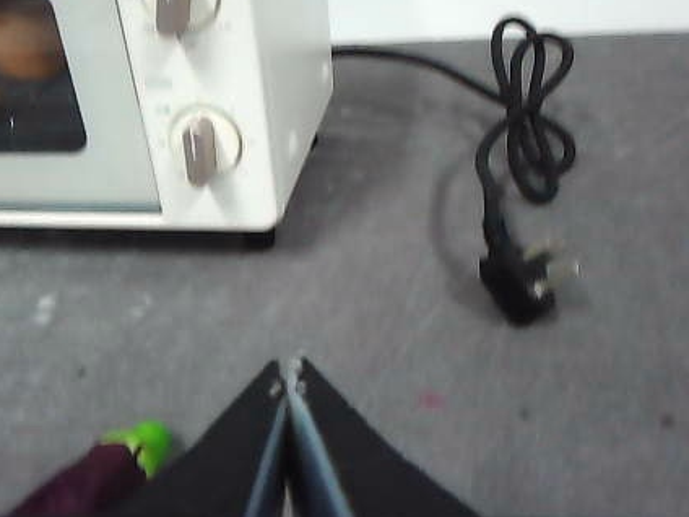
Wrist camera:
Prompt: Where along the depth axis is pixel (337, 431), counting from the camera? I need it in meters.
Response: It's 0.102 meters away.

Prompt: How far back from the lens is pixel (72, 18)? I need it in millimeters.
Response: Somewhere near 336 millimeters.

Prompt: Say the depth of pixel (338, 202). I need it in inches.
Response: That's 18.2 inches.

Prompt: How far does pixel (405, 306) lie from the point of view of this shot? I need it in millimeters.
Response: I'd estimate 367 millimeters.

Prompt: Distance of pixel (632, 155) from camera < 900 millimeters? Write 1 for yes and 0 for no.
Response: 1

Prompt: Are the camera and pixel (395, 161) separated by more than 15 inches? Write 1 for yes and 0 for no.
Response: 1

